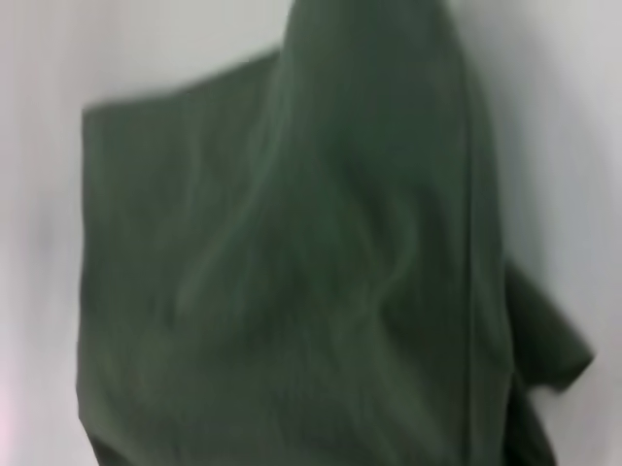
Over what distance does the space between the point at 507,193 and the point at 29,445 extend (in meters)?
0.395

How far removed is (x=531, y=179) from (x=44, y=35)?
1.309ft

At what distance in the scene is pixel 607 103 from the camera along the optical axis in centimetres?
23.8

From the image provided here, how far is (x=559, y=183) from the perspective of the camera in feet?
0.803

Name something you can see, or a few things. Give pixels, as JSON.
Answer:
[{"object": "shirt", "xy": [311, 292]}]

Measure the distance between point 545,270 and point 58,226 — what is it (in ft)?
1.116

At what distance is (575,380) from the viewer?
233 mm

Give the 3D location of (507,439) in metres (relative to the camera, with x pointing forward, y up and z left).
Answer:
(0.237, -0.082, -0.076)

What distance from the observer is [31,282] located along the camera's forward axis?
1.490ft

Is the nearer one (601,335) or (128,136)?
(601,335)

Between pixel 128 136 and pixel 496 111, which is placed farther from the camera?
pixel 128 136

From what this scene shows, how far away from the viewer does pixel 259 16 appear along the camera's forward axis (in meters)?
0.341

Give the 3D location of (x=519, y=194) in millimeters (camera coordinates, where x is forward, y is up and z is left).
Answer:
(252, 17, -86)

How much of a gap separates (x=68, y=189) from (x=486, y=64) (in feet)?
1.003

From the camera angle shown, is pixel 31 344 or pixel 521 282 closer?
pixel 521 282

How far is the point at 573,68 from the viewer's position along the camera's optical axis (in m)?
0.246

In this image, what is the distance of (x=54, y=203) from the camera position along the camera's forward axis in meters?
0.436

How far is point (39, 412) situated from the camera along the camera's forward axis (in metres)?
0.440
